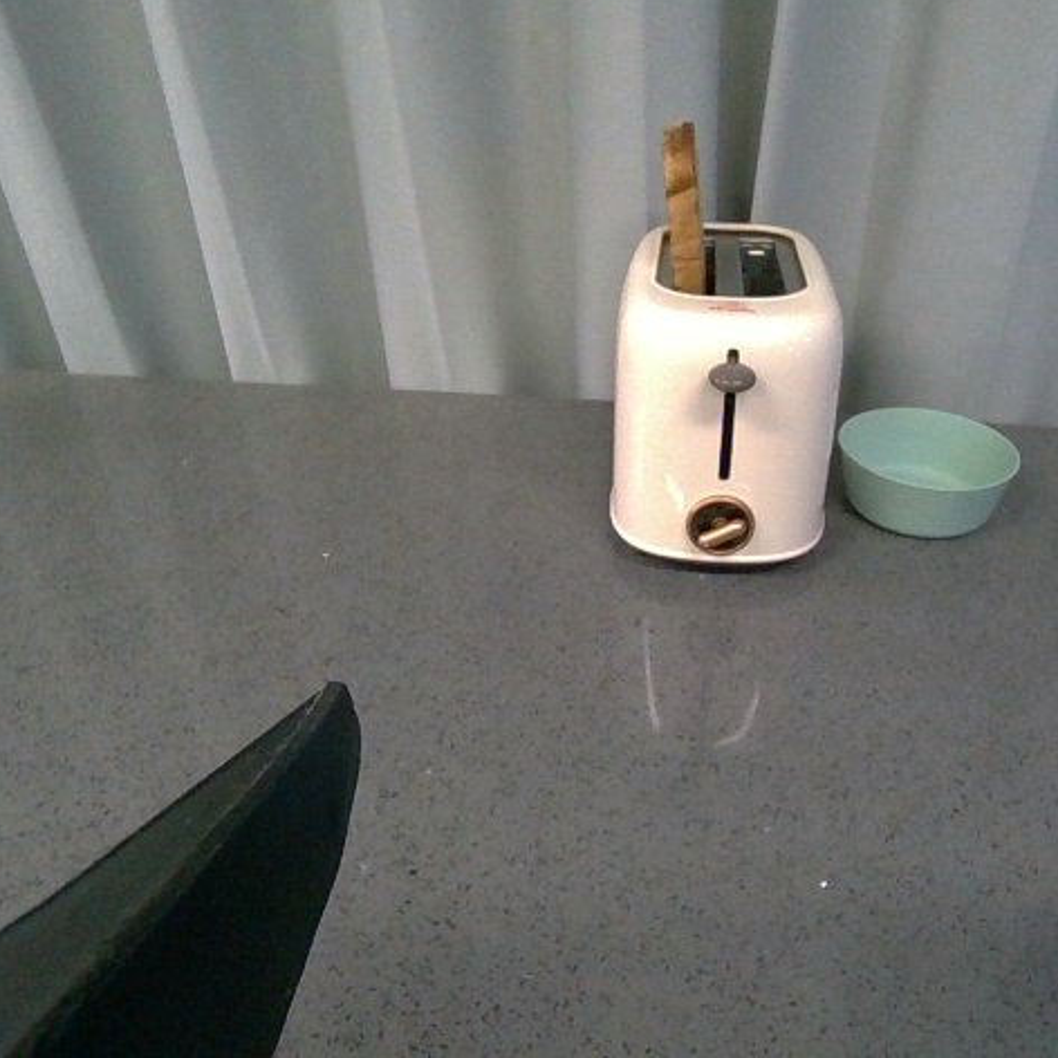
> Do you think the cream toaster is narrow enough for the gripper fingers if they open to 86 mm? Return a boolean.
False
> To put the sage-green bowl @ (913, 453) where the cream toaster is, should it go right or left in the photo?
left
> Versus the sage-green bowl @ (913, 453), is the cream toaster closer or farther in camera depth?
closer
